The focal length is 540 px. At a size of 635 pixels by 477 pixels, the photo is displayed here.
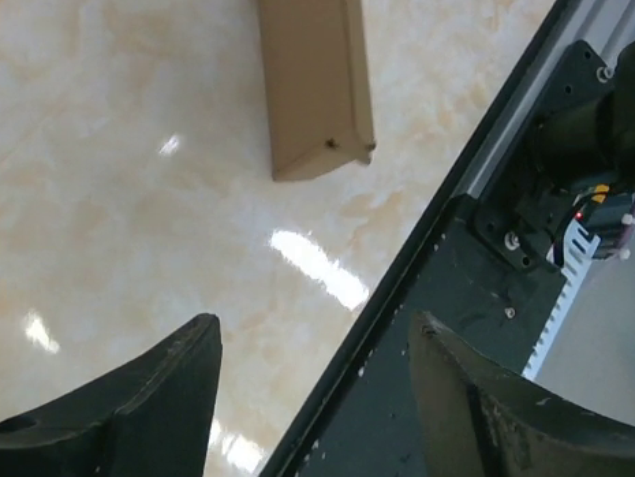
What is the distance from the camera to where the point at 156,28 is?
1.017 feet

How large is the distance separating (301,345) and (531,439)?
0.889 ft

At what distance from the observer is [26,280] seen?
27.1 centimetres

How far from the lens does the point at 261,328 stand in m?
0.320

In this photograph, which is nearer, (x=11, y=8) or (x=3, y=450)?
(x=3, y=450)

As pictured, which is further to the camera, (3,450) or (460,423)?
(460,423)

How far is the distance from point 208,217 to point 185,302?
51mm

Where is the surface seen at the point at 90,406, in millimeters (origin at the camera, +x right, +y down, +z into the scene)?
(-35, 26, 81)

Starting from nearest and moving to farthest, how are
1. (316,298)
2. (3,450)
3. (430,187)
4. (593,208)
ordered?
(3,450), (316,298), (430,187), (593,208)

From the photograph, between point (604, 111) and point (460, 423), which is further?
point (604, 111)

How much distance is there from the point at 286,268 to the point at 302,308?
1.06 inches

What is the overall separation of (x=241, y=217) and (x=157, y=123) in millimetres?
72

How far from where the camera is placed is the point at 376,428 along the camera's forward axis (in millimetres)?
343

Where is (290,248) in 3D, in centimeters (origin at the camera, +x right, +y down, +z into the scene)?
(-1.7, 0.6, 33.3)

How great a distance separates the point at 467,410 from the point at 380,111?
30.2 cm

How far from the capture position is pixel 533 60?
0.432 m

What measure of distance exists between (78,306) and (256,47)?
7.35 inches

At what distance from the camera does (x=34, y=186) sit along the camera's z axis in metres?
0.276

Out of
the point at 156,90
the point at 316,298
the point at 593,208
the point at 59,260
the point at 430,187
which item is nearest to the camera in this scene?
the point at 59,260

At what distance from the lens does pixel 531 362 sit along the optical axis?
1.301 ft

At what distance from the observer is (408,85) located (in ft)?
1.245

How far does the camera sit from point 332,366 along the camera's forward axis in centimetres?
33.8

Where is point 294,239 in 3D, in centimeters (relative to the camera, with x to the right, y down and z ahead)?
(-1.5, 0.1, 33.4)
